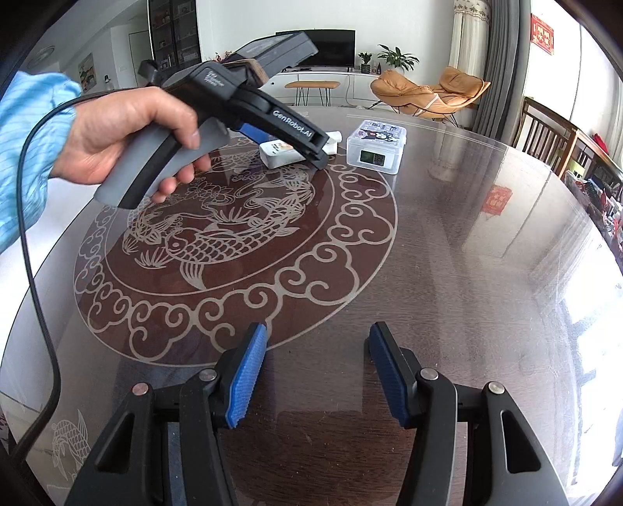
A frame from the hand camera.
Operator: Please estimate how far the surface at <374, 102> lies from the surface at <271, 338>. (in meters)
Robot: about 2.771 m
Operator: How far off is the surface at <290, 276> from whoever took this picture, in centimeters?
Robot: about 15.4 cm
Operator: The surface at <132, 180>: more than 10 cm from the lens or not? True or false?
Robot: true
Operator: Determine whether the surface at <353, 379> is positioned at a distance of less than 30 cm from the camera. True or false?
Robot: true
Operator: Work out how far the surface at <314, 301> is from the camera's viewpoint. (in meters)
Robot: about 0.142 m
